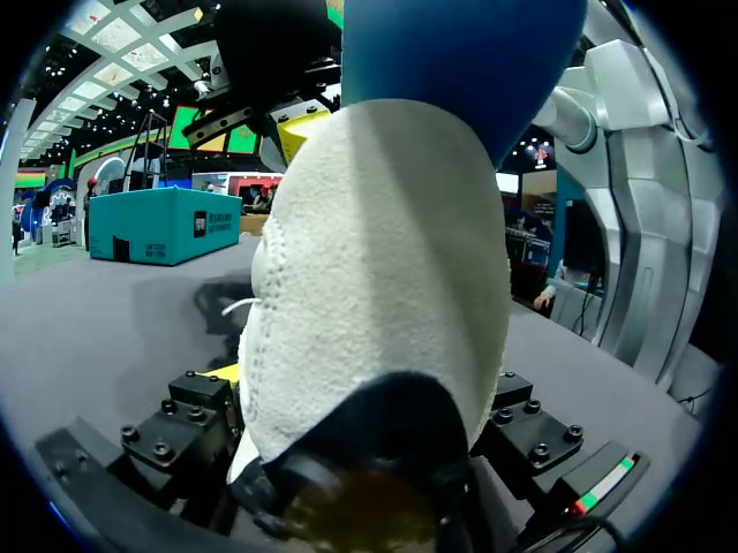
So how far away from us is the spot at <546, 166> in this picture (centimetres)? roughly 309.7 cm
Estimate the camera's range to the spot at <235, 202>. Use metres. roughly 0.608 m
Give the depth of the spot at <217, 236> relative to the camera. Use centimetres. roughly 52.2 cm
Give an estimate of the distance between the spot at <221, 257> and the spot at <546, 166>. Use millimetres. roughly 4862 mm
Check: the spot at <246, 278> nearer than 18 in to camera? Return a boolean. true
